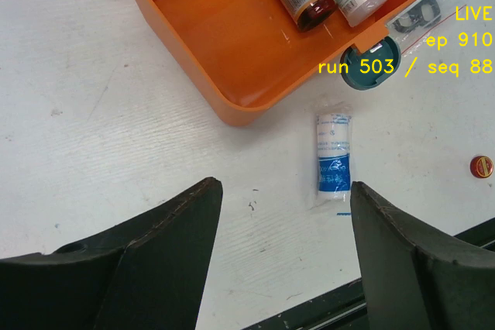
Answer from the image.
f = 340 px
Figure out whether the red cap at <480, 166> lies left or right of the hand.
right
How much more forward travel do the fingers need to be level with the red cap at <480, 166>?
about 0.147 meters
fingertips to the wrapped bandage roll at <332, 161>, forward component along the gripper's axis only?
about 0.113 meters
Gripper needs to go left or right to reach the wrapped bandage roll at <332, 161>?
right
